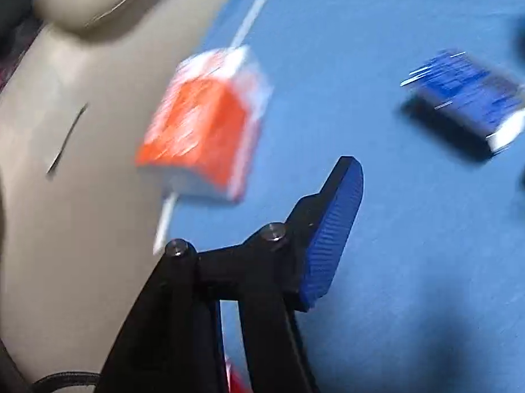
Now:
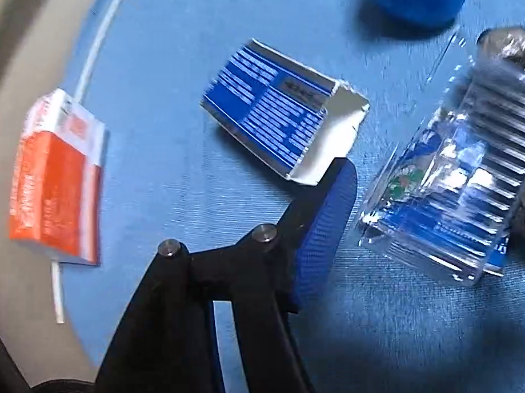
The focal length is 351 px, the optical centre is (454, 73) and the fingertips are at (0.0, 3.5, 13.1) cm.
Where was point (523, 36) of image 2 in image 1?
out of view
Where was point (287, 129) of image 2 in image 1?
[487, 109]
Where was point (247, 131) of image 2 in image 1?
[454, 107]
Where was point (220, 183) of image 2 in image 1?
[400, 146]
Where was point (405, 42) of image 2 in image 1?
out of view
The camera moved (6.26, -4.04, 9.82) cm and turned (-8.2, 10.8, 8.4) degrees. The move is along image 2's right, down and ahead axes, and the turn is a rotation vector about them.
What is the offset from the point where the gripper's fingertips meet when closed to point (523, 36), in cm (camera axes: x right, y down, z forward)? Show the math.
Match in image 1: out of view, so can't triangulate
Depth ≈ 17.0 cm
Right of the camera = (x - centre x) × depth / focal length = (523 - 454) × 17.0 / 351 = 3.3 cm
Down from the camera = (y - centre y) × depth / focal length = (36 - 73) × 17.0 / 351 = -1.8 cm
Offset = (right, down, depth) - fingertips = (3.3, -1.8, 17.0) - (0.0, 3.5, 13.1) = (3.3, -5.3, 3.9) cm
Is that point where the fingertips would close? no
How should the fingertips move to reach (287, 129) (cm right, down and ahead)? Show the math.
Match in image 1: (487, 109)
Lens distortion: too large to triangulate
Depth ≈ 16.0 cm
Right of the camera ≈ -8.4 cm
Down from the camera ≈ 2.8 cm
Offset = (right, down, depth) - fingertips = (-8.4, 2.8, 16.0) - (0.0, 3.5, 13.1) = (-8.4, -0.7, 2.9) cm
Is that point where the fingertips would close? no
